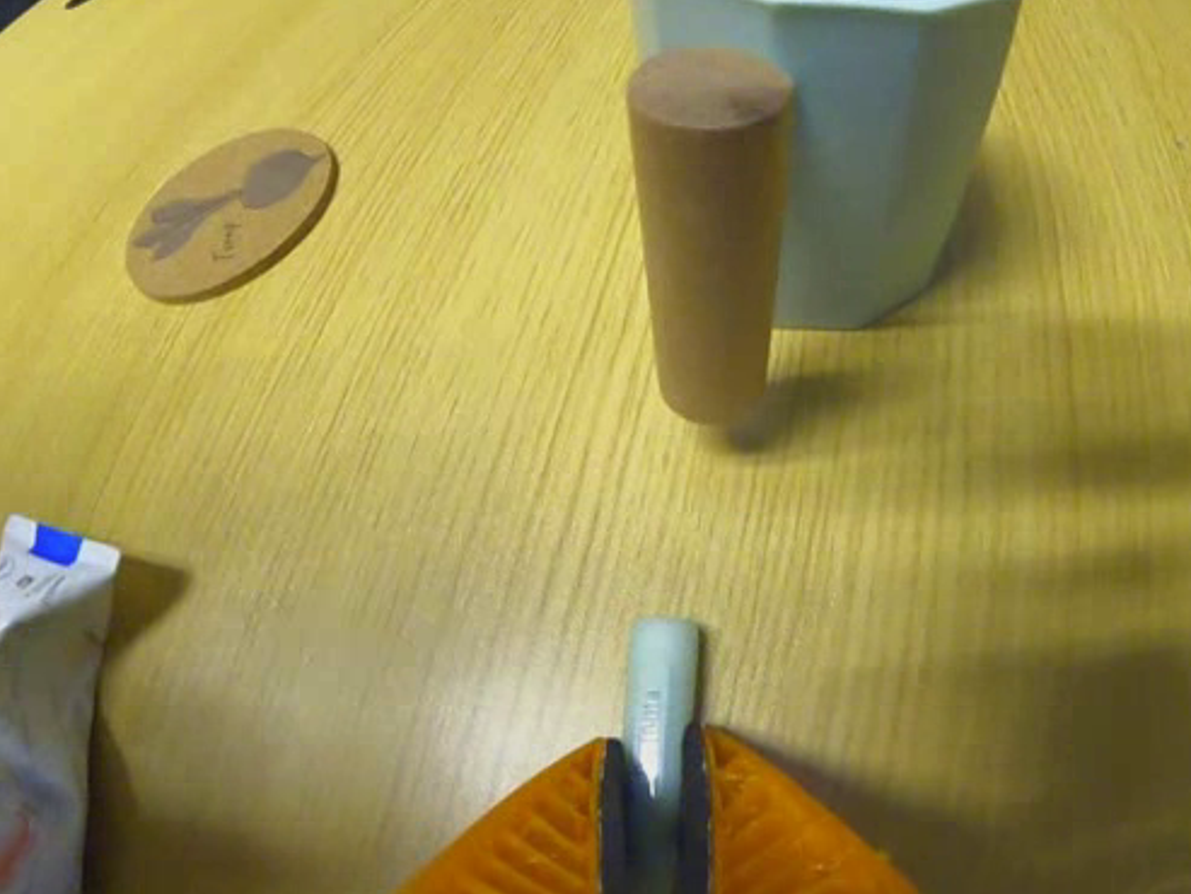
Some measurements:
- I'm about to grab the wooden handle. How wide is it?
- ~2.1 cm.
- Estimate how far from the lens the white toothpaste tube is.
- ~15.7 cm.
